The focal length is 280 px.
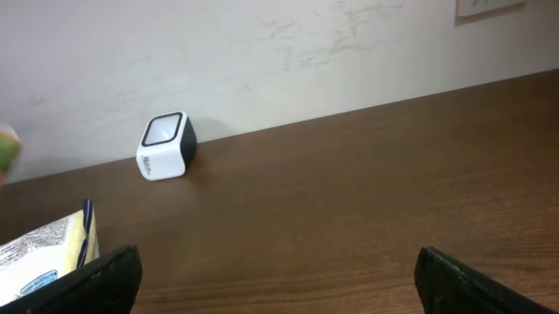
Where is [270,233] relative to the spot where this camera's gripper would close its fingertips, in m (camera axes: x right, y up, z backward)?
(-0.008, -0.060, -0.253)

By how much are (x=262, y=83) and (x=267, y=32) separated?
0.321 feet

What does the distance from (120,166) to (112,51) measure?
0.246 metres

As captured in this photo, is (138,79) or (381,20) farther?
(138,79)

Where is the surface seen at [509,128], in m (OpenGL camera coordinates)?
(0.349, 0.041, -0.421)

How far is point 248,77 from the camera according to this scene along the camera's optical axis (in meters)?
0.579

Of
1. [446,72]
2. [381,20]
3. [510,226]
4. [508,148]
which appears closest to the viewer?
[510,226]

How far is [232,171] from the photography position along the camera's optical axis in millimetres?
502

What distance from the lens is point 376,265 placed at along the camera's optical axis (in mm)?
276

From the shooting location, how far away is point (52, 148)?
0.668m

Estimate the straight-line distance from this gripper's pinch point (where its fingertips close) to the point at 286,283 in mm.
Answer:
210

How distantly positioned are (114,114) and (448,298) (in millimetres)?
694

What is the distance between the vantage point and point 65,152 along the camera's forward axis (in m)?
0.673

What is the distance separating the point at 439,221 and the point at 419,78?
37.3 centimetres

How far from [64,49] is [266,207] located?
52.3 cm

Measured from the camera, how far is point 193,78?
0.581m

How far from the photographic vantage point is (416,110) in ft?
1.781

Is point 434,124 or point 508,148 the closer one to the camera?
point 508,148

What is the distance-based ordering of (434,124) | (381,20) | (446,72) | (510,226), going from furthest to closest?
(446,72) → (381,20) → (434,124) → (510,226)

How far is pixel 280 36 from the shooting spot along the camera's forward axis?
21.24 inches

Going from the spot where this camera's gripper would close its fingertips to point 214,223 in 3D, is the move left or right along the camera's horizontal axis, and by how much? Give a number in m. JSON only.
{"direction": "left", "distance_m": 0.086}

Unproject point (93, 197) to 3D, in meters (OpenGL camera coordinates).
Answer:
(-0.354, -0.080, -0.541)

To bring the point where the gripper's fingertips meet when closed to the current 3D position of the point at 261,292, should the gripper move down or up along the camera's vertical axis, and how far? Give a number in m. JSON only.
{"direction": "down", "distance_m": 0.101}

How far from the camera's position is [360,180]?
15.65 inches

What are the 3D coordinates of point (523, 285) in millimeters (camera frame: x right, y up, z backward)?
(200, -106, -228)

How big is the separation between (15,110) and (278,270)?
2.302ft
